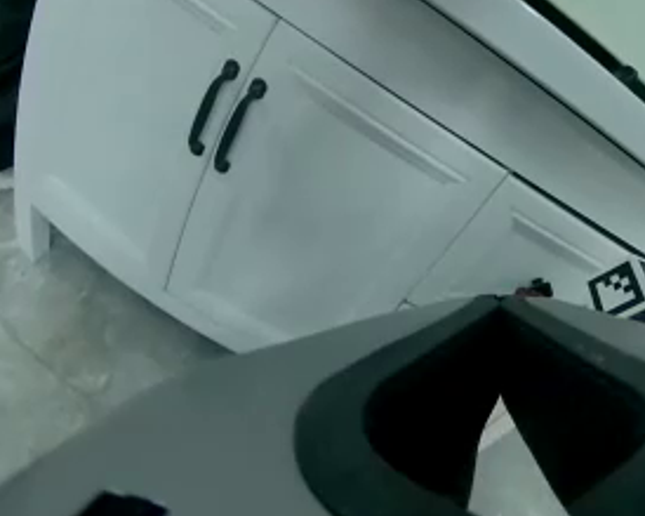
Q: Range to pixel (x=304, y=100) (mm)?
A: 354
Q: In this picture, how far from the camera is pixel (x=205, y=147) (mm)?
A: 425
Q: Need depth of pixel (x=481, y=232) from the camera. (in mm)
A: 388
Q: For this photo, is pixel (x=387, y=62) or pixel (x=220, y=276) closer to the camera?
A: pixel (x=387, y=62)
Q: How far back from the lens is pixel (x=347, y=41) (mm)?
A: 304
